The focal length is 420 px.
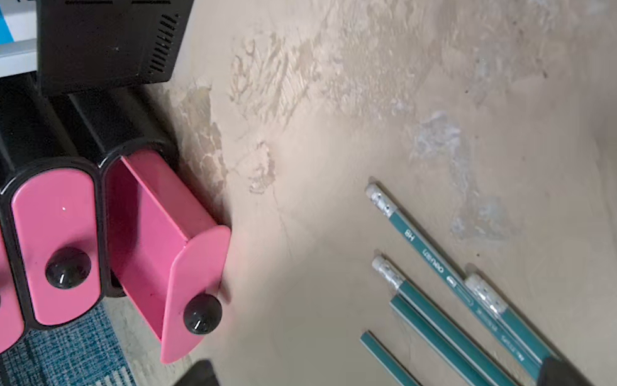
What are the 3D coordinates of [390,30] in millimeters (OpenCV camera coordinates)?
(37, -68, 182)

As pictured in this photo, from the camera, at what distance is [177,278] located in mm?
356

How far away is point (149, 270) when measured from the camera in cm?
49.7

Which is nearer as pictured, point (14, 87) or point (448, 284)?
point (448, 284)

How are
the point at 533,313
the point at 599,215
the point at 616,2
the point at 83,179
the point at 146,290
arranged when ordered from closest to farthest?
1. the point at 616,2
2. the point at 599,215
3. the point at 533,313
4. the point at 83,179
5. the point at 146,290

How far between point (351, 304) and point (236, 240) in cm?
13.2

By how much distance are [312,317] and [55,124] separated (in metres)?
0.25

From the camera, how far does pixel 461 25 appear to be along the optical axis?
0.507ft

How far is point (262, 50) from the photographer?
26.1 cm

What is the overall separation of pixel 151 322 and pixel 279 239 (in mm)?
224

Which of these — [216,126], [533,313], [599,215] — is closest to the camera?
[599,215]

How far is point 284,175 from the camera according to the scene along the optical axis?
0.923 feet

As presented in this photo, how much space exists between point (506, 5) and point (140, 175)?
1.013ft

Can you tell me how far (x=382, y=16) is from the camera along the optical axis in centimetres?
18.3

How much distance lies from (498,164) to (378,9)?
8.4 cm

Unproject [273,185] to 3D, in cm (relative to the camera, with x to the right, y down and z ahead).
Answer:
(-2.1, -0.6, 29.7)

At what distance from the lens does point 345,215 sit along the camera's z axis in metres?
0.24

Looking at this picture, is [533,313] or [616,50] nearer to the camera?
[616,50]

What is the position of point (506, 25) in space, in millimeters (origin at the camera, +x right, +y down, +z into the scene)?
(72, -57, 141)

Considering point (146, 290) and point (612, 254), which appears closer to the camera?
point (612, 254)

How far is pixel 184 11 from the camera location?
312mm

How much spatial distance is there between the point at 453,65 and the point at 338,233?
123 millimetres

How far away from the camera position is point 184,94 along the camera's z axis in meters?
0.36
